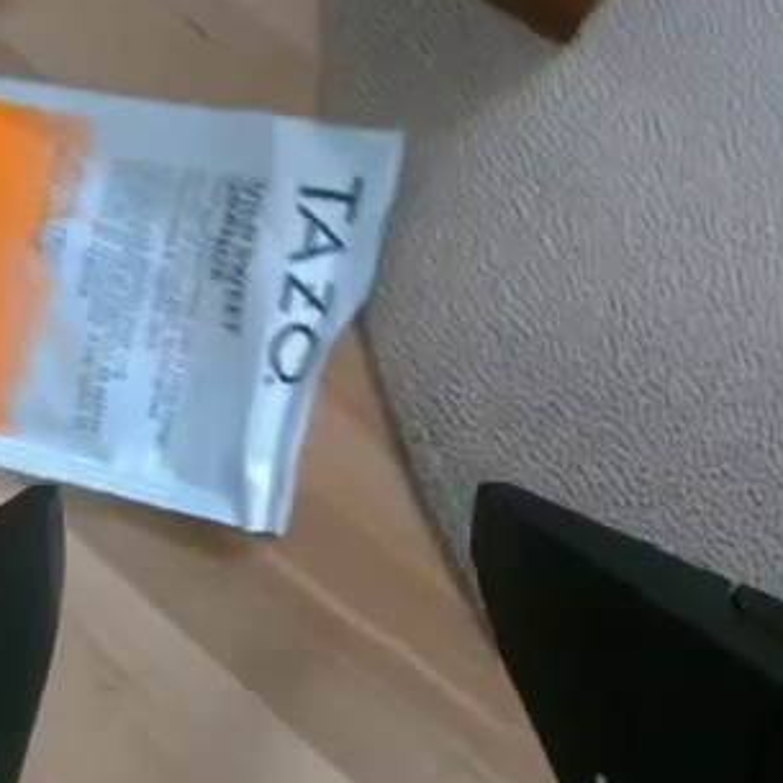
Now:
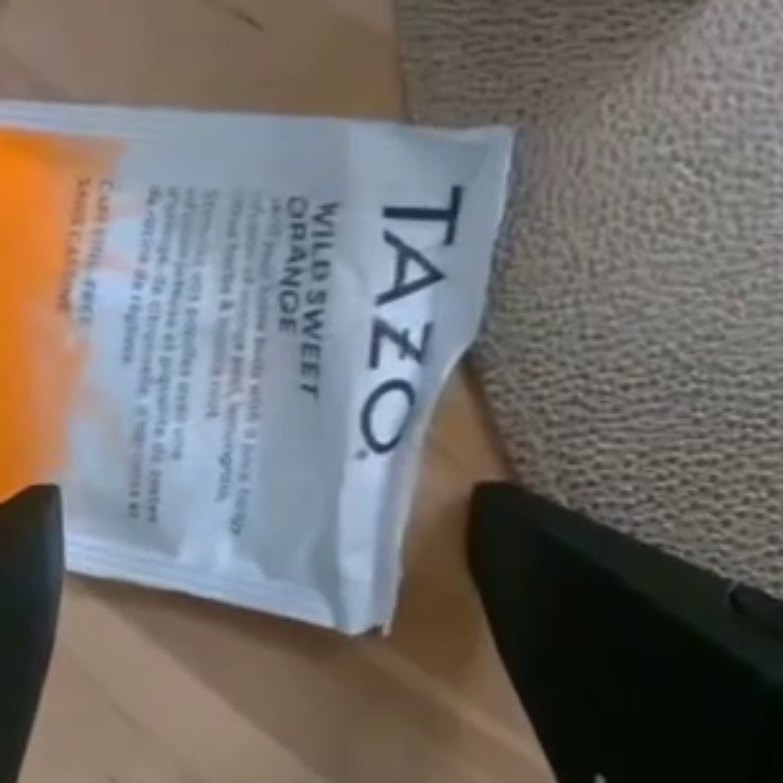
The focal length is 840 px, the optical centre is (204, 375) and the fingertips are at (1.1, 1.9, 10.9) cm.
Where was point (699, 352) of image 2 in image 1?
[535, 323]
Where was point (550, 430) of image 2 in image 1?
[419, 376]
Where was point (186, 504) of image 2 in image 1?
[122, 419]
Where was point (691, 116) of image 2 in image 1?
[537, 143]
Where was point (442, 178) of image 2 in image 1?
[347, 169]
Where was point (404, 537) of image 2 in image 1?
[299, 455]
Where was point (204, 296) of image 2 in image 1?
[152, 247]
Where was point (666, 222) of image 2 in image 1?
[515, 220]
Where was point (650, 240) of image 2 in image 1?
[503, 233]
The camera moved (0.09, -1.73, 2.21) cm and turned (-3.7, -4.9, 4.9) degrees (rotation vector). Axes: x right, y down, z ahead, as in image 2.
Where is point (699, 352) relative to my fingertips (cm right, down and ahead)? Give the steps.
Match in image 1: (535, 323)
Lens distortion: small
With the camera's turn undone = (535, 323) rotated by (3.7, 4.9, -4.9) degrees = (615, 233)
Disparity in y = 233 − 352 = -119 px
Pixels from centre = 233 − 375 = -142 px
Depth = (focal length × move down − pixels from centre × move ahead) / disparity = (840 × (-1.73) − (-142) × 2.21) / (-119) = (-1453.2 − (-313.82)) / (-119) = -1139.38 / (-119) = 9.6 cm
Right of the camera = (x − centre x) × depth / focal length = (699 − 204) × 9.6 / 840 = 5.7 cm
Down from the camera = (y − centre y) × depth / focal length = (352 − 375) × 9.6 / 840 = -0.3 cm
Offset = (right, down, depth) − fingertips = (5.7, -0.3, 9.6) − (1.1, 1.9, 10.9) = (4.6, -2.2, -1.3) cm
Between the fingers? no
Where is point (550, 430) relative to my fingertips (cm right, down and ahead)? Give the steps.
Match in image 1: (419, 376)
Lens distortion: small
With the camera's turn undone = (419, 376) rotated by (3.7, 4.9, -4.9) degrees = (495, 299)
Disparity in y = 299 − 430 = -131 px
Pixels from centre = 299 − 375 = -76 px
Depth = (focal length × move down − pixels from centre × move ahead) / disparity = (840 × (-1.73) − (-76) × 2.21) / (-131) = (-1453.2 − (-167.96)) / (-131) = -1285.24 / (-131) = 9.8 cm
Right of the camera = (x − centre x) × depth / focal length = (550 − 204) × 9.8 / 840 = 4.0 cm
Down from the camera = (y − centre y) × depth / focal length = (430 − 375) × 9.8 / 840 = 0.6 cm
Offset = (right, down, depth) − fingertips = (4.0, 0.6, 9.8) − (1.1, 1.9, 10.9) = (2.9, -1.3, -1.1) cm
Between the fingers? maybe
